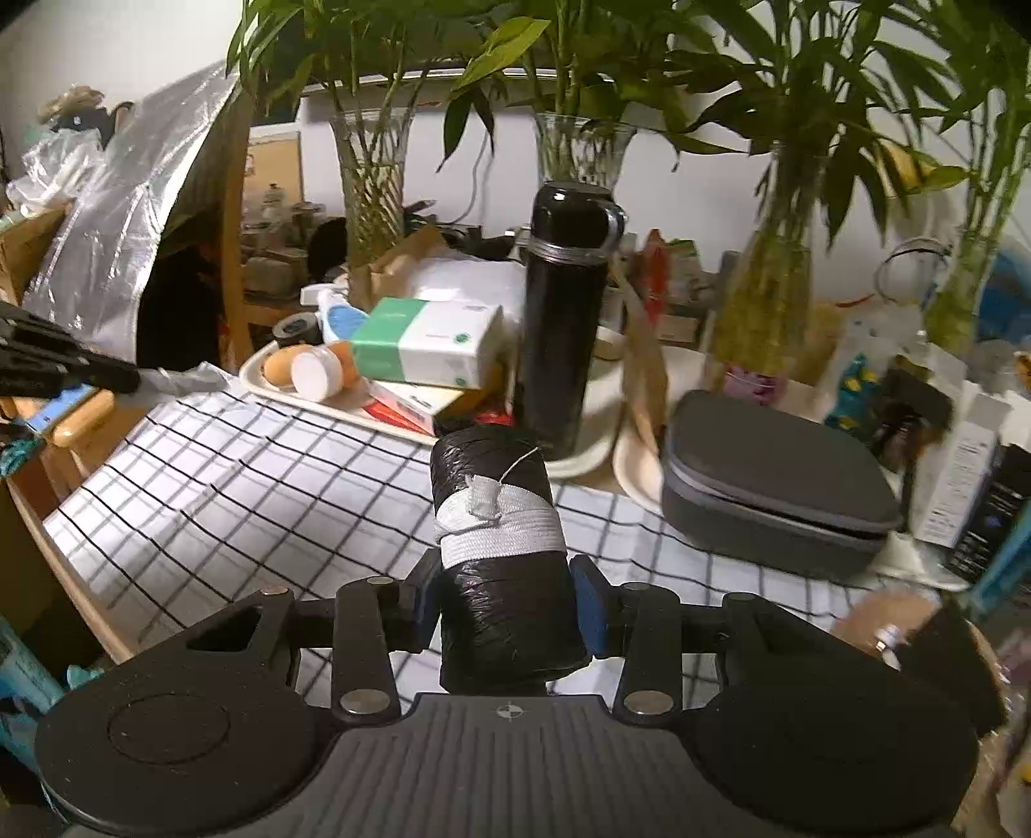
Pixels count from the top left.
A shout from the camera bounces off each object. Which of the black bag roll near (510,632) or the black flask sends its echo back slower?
the black flask
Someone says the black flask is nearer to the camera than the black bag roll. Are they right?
no
